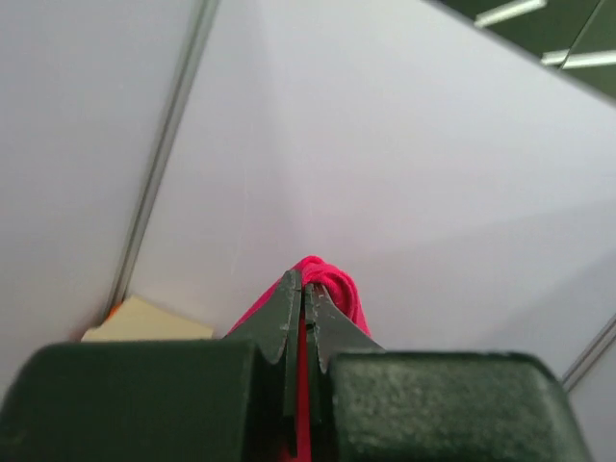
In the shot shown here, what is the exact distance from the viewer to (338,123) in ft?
2.551

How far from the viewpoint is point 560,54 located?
1.892 m

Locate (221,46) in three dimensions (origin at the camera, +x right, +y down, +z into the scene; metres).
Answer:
(-0.169, -0.363, 0.719)

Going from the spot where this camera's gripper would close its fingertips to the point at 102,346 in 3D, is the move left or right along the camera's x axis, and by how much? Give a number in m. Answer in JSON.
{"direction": "left", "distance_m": 0.017}

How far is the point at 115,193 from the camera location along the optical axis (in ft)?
2.186

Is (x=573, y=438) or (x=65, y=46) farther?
(x=65, y=46)

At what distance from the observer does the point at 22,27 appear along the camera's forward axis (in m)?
0.335

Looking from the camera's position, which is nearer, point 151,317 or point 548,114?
point 548,114

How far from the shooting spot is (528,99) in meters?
0.762

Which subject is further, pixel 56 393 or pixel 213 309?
pixel 213 309

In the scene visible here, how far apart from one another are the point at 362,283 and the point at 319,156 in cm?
33.0

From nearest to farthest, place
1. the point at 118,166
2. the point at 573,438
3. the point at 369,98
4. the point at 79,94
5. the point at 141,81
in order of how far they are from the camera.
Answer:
the point at 573,438
the point at 79,94
the point at 141,81
the point at 118,166
the point at 369,98

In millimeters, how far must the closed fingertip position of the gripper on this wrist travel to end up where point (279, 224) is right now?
718

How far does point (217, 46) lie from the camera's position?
2.359 ft

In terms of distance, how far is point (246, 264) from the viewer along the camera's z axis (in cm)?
90.0

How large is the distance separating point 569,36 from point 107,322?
235.1 cm

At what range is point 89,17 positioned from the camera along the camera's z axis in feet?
1.374

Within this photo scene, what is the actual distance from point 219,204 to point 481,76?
0.608 meters

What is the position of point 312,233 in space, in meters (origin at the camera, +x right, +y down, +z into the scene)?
(0.007, -0.003, 0.871)

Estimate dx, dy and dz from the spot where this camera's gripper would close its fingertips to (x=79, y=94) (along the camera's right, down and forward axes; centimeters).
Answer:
(-27.7, -18.9, 30.0)

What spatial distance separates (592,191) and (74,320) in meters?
1.130

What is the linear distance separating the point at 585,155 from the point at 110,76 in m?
0.923

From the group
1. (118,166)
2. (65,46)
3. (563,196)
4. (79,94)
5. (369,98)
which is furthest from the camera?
(563,196)

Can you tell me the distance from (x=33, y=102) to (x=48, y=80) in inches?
1.16

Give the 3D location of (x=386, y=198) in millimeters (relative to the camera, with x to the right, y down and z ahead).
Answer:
(172, -80, 841)

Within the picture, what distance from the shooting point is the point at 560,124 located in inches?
30.79

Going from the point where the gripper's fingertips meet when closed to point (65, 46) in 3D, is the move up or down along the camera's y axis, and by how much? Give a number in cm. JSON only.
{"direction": "up", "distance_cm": 22.0}
